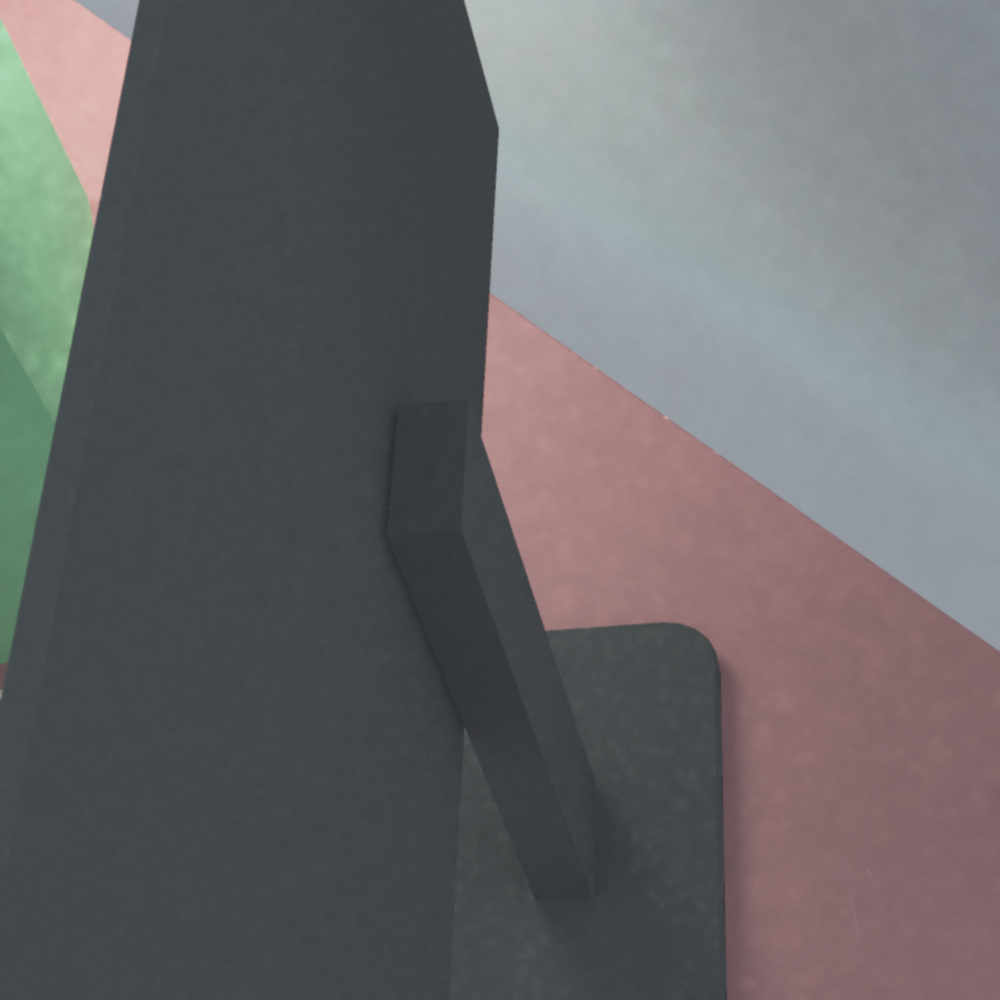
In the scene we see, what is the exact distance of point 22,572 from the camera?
3.477ft

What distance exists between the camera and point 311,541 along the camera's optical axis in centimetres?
66.5

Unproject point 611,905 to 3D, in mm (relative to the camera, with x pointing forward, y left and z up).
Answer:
(957, -47, -170)

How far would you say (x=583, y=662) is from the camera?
1031 millimetres

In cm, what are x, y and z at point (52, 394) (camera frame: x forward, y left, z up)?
(100.4, 19.7, 4.6)

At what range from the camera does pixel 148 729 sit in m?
0.515

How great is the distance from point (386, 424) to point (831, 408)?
45.2 cm

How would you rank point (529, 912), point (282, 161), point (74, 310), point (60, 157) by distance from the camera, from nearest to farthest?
1. point (282, 161)
2. point (529, 912)
3. point (74, 310)
4. point (60, 157)

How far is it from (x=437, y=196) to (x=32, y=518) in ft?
0.876

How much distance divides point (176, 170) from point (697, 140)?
0.558 meters

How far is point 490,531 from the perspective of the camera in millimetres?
799

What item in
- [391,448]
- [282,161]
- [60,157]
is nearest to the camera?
[282,161]

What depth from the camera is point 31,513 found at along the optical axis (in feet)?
3.379

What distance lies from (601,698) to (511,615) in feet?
0.662

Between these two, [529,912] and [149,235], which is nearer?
[149,235]

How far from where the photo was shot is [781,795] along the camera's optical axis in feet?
3.227

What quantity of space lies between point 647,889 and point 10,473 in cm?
33.2

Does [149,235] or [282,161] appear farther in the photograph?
[282,161]

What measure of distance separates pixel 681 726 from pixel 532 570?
12.1 centimetres

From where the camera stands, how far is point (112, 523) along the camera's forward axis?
19.80 inches

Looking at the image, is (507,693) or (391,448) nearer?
(391,448)

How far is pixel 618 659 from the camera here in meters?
1.029

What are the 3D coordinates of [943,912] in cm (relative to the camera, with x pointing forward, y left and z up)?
(93.7, -18.2, -16.9)
